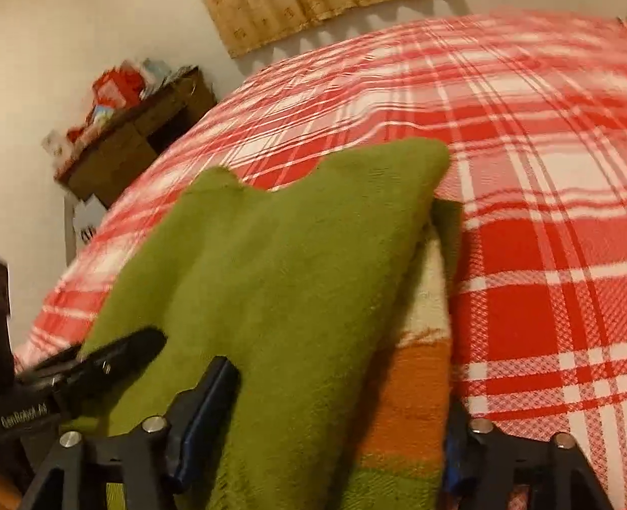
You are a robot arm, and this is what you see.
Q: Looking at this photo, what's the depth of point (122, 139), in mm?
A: It's roughly 1374 millimetres from the lens.
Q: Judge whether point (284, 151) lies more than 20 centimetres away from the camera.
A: Yes.
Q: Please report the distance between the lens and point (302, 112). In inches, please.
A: I'd estimate 15.2 inches.
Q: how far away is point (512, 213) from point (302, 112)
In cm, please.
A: Just about 32.2 centimetres.
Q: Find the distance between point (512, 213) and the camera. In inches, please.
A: Roughly 5.4 inches from the viewpoint.
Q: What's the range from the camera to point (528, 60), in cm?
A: 27.3 centimetres from the camera.
